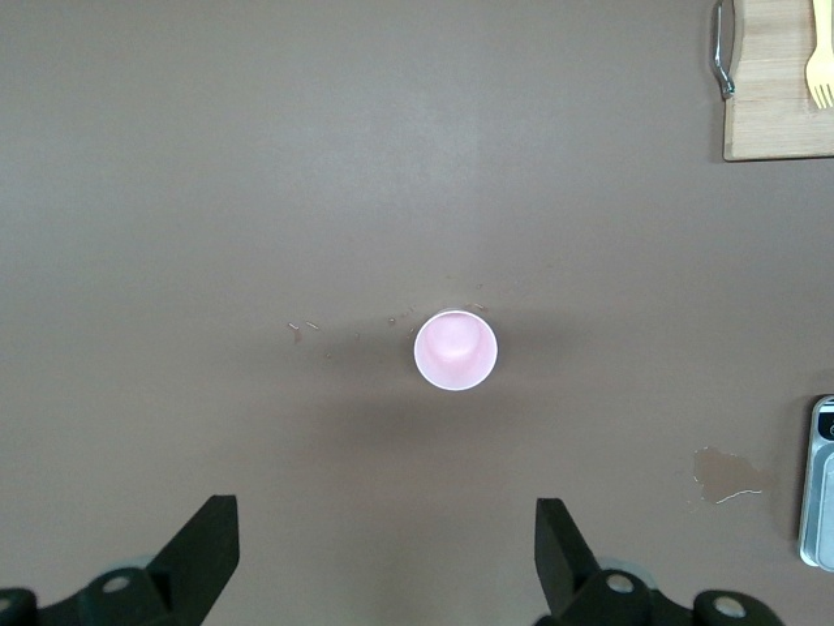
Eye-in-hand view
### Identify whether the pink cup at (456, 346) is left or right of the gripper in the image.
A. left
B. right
B.

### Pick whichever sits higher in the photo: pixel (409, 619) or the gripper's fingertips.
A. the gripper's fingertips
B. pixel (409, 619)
A.

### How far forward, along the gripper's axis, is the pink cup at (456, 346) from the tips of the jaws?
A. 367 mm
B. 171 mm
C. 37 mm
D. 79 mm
A.

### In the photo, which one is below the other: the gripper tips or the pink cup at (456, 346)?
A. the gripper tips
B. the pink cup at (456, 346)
A.

